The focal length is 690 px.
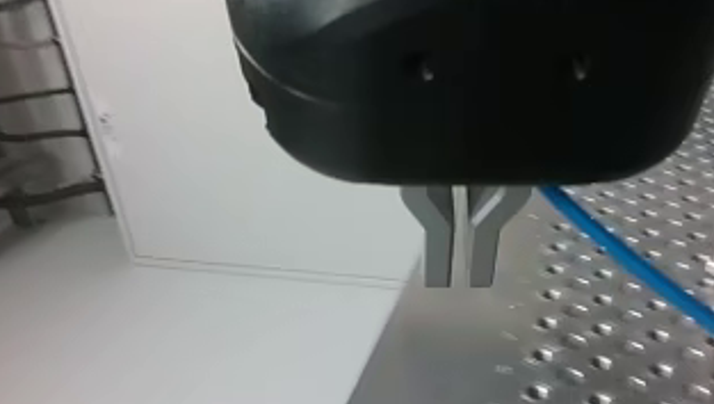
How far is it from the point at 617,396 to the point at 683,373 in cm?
2.7

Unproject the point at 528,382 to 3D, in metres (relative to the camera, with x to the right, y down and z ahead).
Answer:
(0.059, 0.062, 0.232)

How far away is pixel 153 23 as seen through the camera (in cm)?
140.4

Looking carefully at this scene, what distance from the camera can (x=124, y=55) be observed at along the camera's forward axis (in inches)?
57.74

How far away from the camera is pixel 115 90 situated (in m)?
1.516

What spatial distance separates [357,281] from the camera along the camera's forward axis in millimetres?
1519

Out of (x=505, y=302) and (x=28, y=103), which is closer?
(x=505, y=302)

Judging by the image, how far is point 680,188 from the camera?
1.163ft

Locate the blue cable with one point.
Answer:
(694, 309)

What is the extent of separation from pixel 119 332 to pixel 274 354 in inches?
13.93

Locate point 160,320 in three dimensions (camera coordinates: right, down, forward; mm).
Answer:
(-411, 250, 1482)

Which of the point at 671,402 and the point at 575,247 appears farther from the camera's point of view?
the point at 575,247

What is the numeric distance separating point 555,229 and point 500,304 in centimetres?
7.0

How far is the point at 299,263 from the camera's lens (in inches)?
60.98

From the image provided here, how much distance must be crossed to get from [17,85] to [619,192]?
1.784 m

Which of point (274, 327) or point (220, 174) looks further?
point (220, 174)

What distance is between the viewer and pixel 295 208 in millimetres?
1488

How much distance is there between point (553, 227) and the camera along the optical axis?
33.0 cm
